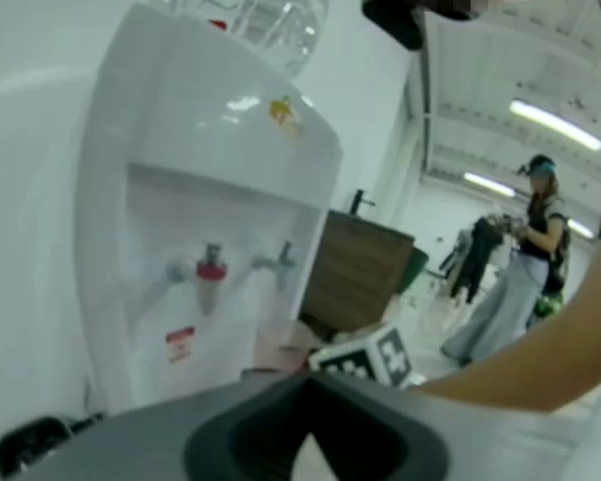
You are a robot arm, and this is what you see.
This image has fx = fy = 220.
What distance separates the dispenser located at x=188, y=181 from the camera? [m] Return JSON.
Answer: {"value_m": 0.169}
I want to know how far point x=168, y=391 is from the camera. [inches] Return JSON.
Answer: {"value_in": 8.0}
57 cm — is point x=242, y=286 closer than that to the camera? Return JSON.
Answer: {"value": true}
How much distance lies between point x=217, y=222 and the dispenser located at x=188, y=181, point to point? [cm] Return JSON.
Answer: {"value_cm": 5.2}
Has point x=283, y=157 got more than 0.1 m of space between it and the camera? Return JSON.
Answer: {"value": true}
